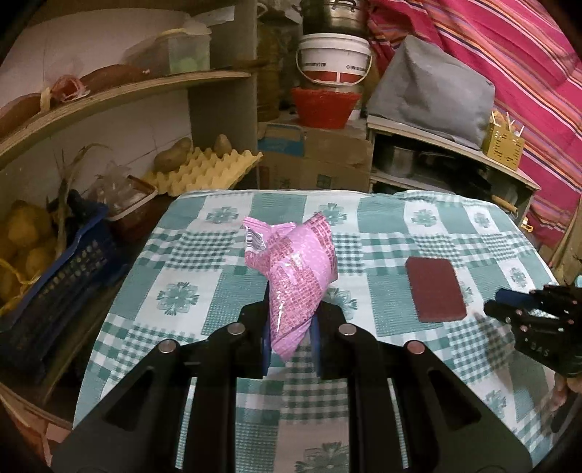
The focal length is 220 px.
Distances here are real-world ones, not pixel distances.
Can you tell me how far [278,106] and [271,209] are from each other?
2.064 ft

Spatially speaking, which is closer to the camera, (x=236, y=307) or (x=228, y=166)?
(x=236, y=307)

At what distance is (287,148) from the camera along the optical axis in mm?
665

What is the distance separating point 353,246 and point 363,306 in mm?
88

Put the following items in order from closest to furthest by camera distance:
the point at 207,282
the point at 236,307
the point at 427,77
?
1. the point at 236,307
2. the point at 207,282
3. the point at 427,77

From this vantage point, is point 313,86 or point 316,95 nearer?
point 316,95

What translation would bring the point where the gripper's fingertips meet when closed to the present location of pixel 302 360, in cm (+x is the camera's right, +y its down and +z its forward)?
(0.9, 7.1, 3.3)

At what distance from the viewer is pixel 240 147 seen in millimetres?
685

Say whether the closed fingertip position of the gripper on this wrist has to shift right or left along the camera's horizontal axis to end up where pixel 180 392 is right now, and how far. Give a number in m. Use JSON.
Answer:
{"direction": "left", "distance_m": 0.035}

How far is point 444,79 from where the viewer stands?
19.98 inches

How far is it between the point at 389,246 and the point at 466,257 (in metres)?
0.131

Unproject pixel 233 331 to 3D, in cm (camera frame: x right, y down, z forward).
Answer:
(-2.1, 3.6, 7.3)

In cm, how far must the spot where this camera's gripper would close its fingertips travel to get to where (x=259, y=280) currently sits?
10.8

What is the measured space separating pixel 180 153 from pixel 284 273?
2.071ft

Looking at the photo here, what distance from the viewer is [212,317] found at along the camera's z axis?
194 mm

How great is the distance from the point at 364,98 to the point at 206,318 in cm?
97.7

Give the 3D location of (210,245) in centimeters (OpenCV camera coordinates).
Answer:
(-10.2, 1.8, 27.1)

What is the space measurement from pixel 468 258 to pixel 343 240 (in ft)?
0.645

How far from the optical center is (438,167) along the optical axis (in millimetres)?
850

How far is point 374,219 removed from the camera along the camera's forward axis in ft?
1.043

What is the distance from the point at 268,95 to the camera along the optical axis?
2.364 ft

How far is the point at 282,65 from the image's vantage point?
2.580 feet

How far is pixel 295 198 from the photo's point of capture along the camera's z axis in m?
0.342

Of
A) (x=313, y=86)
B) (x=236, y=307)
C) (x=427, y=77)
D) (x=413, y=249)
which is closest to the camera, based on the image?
(x=236, y=307)

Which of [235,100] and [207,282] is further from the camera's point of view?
[235,100]

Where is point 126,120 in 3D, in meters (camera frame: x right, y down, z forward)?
(-0.450, -0.302, 0.433)

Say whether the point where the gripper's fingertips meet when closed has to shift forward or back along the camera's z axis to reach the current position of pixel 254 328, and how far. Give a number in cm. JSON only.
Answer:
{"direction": "back", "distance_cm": 5.3}
